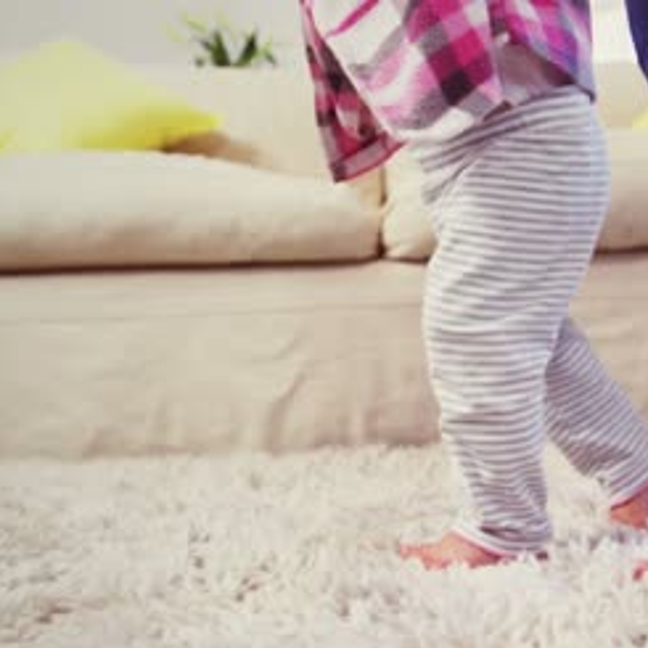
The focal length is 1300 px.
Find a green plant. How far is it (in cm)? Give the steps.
Position in the image: (223, 43)
Endpoints: (173, 30), (276, 59)
Apparent size = √((276 − 173)² + (59 − 30)²) = 107 px
Physical size ≈ 21.3 cm
Depth = focal length × physical size / apparent size = 1300 × 21.3 / 107 = 258.8 cm
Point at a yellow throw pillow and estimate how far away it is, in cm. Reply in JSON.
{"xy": [56, 109], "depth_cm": 182.5}
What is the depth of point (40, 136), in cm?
180.1
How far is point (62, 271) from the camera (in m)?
1.447
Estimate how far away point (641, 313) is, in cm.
148.0
